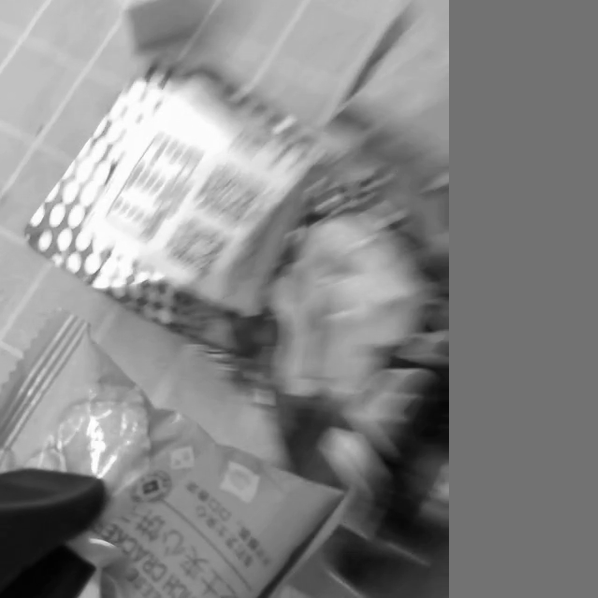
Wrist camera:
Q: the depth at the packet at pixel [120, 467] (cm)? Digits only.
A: 11.0
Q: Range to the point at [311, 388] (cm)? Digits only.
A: 22.7
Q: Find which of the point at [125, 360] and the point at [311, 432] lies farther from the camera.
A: point at [125, 360]
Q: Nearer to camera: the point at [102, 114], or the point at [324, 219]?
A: point at [324, 219]
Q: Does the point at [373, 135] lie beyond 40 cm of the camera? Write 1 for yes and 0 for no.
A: 0
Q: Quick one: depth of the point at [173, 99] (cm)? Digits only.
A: 24.9
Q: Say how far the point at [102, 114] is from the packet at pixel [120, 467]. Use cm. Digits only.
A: 23.7
